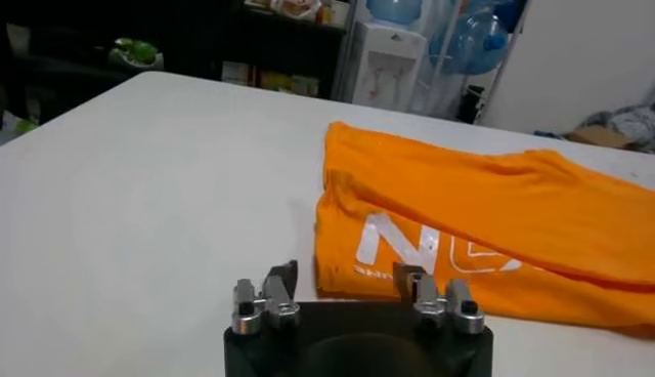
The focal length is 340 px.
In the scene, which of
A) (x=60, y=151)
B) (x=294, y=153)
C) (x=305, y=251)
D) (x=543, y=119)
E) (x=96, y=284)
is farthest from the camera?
(x=543, y=119)

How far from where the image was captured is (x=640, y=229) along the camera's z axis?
38.3 centimetres

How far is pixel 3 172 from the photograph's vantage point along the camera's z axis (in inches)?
10.31

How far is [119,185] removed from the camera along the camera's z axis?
27.5cm

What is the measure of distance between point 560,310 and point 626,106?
2.82 meters

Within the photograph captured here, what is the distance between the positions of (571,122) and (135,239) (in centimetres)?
276.9

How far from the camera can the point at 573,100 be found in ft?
7.24

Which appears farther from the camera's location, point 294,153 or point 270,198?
point 294,153

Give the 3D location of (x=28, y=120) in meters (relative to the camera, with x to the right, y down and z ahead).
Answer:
(-1.392, -0.327, 1.531)

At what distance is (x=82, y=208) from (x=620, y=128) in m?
2.80

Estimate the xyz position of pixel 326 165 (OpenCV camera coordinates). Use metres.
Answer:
(-0.004, -0.029, 0.372)

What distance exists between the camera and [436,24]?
1733 millimetres

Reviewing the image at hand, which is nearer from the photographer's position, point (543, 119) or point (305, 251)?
point (305, 251)

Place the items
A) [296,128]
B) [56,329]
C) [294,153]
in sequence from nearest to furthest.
[56,329] → [294,153] → [296,128]

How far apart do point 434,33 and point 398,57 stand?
343 mm

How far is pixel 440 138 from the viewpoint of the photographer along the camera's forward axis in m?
0.55

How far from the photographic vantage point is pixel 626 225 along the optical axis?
1.262 feet

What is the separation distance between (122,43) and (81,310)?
5.767 ft

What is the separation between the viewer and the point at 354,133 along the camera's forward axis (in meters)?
0.47

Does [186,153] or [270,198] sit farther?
[186,153]

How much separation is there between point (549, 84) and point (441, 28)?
96.2 cm

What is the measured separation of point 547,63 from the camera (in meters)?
2.06

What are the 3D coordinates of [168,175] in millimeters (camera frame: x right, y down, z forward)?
(-147, -14, 303)
